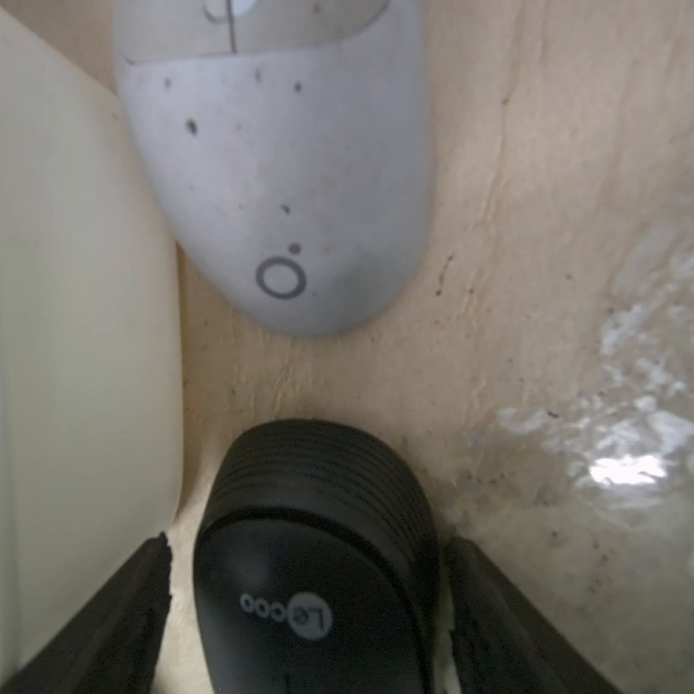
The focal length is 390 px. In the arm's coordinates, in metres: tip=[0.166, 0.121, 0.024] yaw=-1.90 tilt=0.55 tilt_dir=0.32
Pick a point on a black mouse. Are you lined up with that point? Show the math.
Black mouse: at (314, 607)
Spot straight below the gripper: (310, 565)
Error right in the picture ≈ 0.004 m
Error up in the picture ≈ -0.003 m
Picture right, in the arm's axes = (cos(yaw), sin(yaw)) = (cos(-1.90), sin(-1.90)) = (-0.323, -0.946)
Picture up, in the arm's axes = (-sin(yaw), cos(yaw)) = (0.946, -0.323)
Move = error right × picture right + error up × picture up = 0.004 × (-0.323, -0.946) + (-0.003) × (0.946, -0.323) = (-0.004, -0.003) m
New position = tip + move = (0.166, 0.121) + (-0.004, -0.003) = (0.162, 0.118) m
Distance to move = √((-0.004)² + (-0.003)²) = 0.005 m
Lined up (within 0.02 m)? 0.005 < 0.02, so yes
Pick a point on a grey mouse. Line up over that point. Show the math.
Grey mouse: at (277, 180)
Spot straight below the gripper: (310, 565)
Error right in the picture ≈ 0.000 m
Error up in the picture ≈ 0.079 m
Picture right, in the arm's axes = (cos(yaw), sin(yaw)) = (cos(-1.90), sin(-1.90)) = (-0.323, -0.946)
Picture up, in the arm's axes = (-sin(yaw), cos(yaw)) = (0.946, -0.323)
Move = error right × picture right + error up × picture up = 0.000 × (-0.323, -0.946) + 0.079 × (0.946, -0.323) = (0.075, -0.026) m
New position = tip + move = (0.166, 0.121) + (0.075, -0.026) = (0.241, 0.095) m
Distance to move = √(0.075² + (-0.026)²) = 0.079 m
Lined up already (within 0.02 m)? 0.079 ≥ 0.02, so no
